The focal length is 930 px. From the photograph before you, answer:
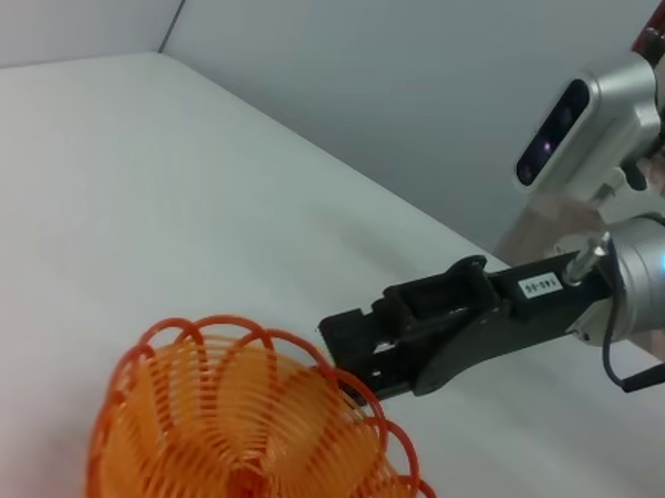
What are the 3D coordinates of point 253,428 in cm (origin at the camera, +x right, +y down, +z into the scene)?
(-3.2, 7.2, 38.0)

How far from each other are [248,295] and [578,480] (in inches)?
8.10

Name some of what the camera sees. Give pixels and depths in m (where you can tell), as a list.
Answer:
- basket [253, 459]
- white wall [433, 9]: 0.772 m

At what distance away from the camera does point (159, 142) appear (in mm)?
632

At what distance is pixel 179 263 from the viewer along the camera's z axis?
1.656ft

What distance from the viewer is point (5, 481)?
0.322m

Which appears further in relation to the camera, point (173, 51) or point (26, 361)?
point (173, 51)

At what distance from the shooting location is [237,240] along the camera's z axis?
562 millimetres

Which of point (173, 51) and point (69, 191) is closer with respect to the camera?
point (69, 191)

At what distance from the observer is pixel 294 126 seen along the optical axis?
32.64 inches

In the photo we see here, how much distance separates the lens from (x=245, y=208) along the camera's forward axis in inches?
23.98

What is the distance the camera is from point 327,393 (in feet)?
1.278

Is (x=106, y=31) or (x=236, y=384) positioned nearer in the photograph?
(x=236, y=384)

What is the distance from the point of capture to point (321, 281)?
0.570 metres

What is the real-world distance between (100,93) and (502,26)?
33.5 centimetres

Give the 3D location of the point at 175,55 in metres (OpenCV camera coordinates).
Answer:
(-0.139, -0.171, 0.815)

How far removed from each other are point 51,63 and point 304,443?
0.398 metres

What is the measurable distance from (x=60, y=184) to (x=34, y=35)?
0.155m
